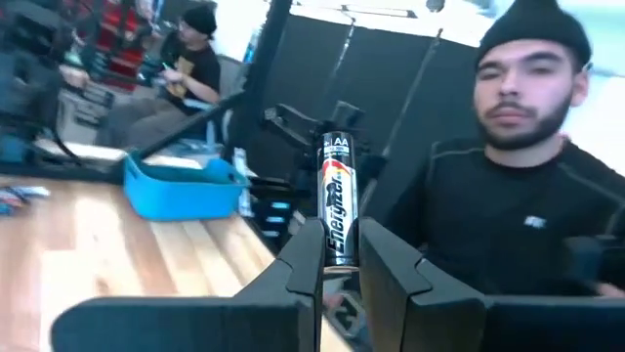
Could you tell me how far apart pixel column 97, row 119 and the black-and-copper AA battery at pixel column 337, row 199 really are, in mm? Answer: about 444mm
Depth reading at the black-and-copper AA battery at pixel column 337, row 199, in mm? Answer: about 107mm
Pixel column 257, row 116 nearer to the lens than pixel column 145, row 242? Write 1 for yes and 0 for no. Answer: 0
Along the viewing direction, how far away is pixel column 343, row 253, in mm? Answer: about 100mm
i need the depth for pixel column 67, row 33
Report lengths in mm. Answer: about 378mm
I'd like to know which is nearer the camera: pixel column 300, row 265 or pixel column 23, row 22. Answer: pixel column 300, row 265
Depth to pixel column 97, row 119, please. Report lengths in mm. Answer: about 422mm
